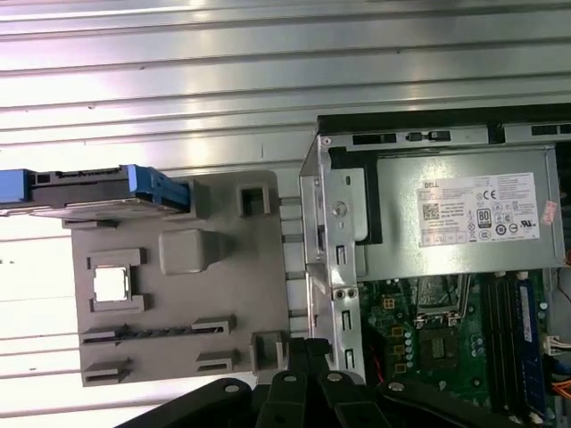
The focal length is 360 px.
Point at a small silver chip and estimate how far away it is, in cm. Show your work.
Pixel: (111, 284)
Edges: (94, 284), (128, 284)
Span in the image = 128 - 94 = 34 px
Real span ≈ 3.5 cm
Distance = focal length · real span / span in the image = 360 · 3.5 / 34 = 37.1 cm
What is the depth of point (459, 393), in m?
0.358
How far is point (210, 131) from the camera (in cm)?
38.1
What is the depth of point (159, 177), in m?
0.246
